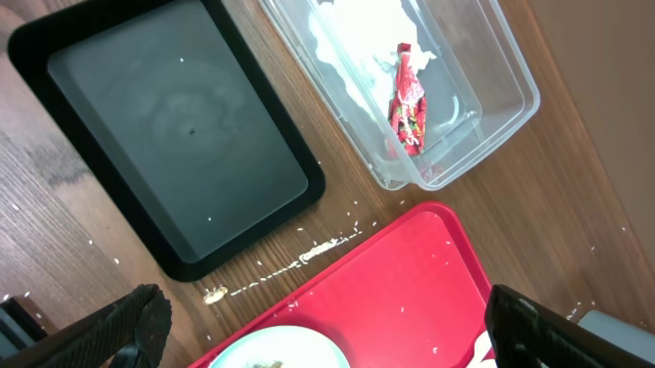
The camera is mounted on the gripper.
end effector tip to the black tray at x=171, y=118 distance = 323 mm
the red tray at x=394, y=302 distance from fingertips = 367 mm
